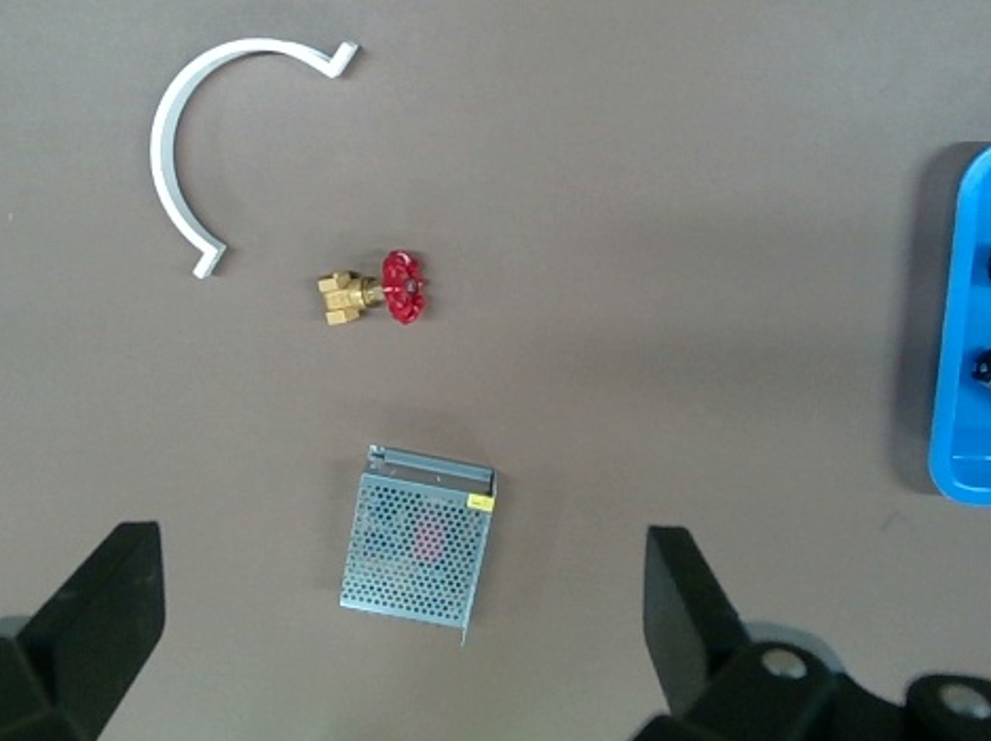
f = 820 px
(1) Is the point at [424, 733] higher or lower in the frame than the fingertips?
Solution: Lower
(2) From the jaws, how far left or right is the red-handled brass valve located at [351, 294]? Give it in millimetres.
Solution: Left: 64 millimetres
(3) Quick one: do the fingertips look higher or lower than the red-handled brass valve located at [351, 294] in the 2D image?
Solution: Lower
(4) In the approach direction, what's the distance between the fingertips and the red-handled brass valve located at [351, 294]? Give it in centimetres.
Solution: 42.4 centimetres
